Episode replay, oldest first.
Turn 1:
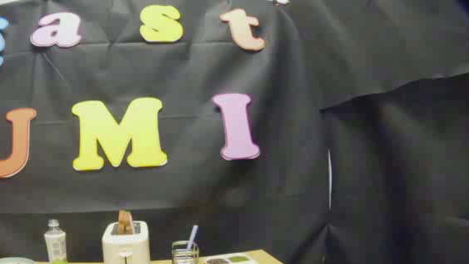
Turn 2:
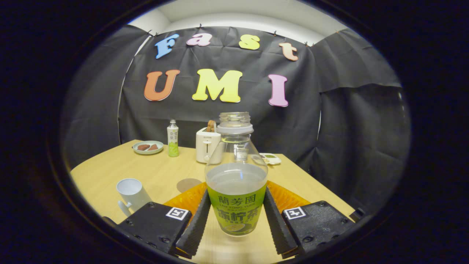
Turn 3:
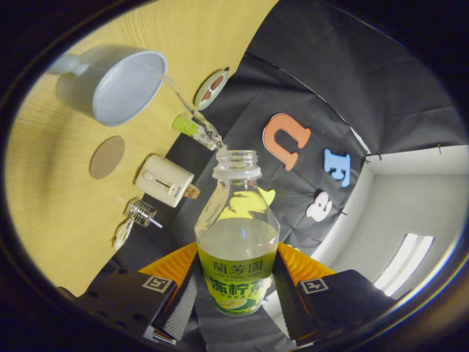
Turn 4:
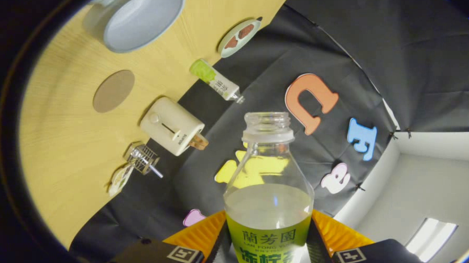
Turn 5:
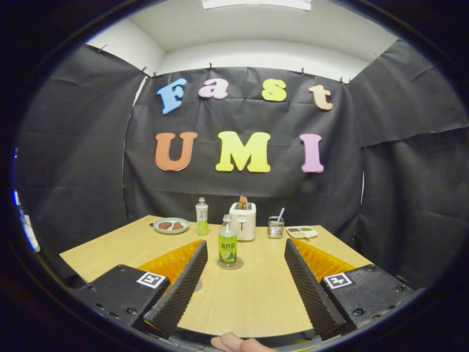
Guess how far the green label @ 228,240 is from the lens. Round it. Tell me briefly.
45cm.
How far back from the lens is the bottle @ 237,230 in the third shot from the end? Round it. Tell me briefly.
The camera is 10cm from the bottle @ 237,230 in the third shot from the end.
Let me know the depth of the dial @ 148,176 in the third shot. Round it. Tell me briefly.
Estimated at 46cm.
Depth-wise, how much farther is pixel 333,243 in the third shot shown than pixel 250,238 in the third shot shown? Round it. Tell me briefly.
It's 106cm farther away.
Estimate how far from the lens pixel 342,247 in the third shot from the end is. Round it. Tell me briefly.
118cm.
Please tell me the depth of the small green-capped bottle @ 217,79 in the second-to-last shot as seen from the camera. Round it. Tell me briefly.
I'd say 50cm.
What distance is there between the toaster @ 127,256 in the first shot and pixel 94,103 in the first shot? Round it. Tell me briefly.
Close to 67cm.
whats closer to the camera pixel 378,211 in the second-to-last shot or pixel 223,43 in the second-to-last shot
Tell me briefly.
Going with pixel 223,43 in the second-to-last shot.
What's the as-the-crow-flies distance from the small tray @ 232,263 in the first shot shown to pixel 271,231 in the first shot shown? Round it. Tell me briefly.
31cm or so.
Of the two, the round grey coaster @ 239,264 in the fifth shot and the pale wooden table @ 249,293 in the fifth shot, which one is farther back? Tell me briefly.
The round grey coaster is farther.
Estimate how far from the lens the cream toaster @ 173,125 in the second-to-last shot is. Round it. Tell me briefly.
Close to 47cm.
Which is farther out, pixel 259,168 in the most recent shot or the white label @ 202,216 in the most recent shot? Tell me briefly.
Farther: pixel 259,168 in the most recent shot
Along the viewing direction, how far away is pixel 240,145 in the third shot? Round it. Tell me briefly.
Its depth is about 78cm.
